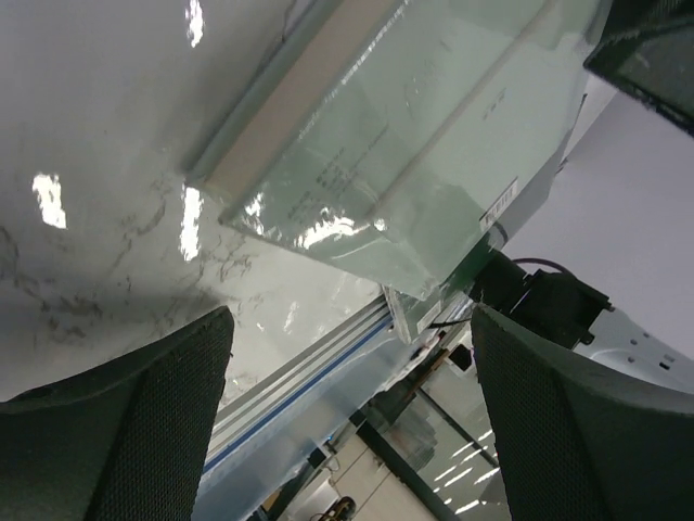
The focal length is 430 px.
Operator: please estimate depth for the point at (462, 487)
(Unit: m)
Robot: Roughly 4.176 meters.
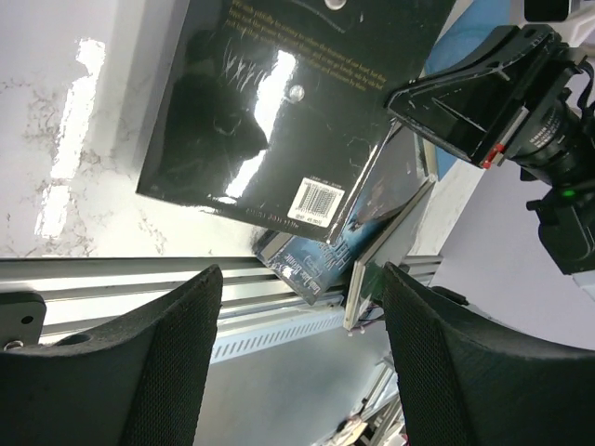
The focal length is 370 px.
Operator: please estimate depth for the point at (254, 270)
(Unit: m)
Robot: Roughly 0.390 meters.
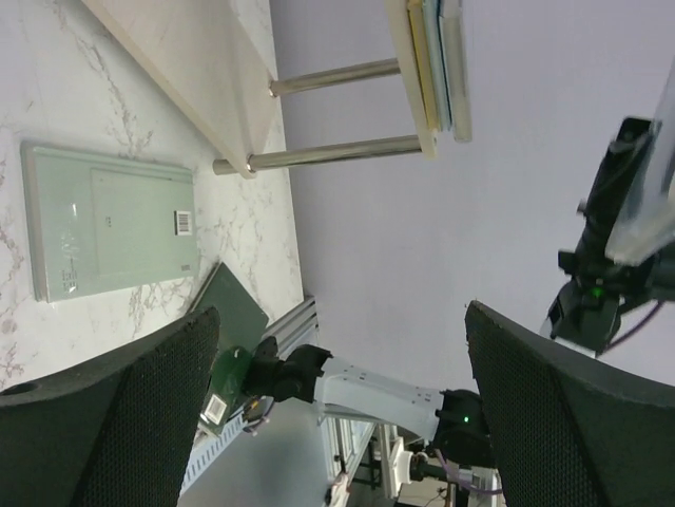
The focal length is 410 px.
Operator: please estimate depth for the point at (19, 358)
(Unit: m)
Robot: Roughly 0.384 meters.
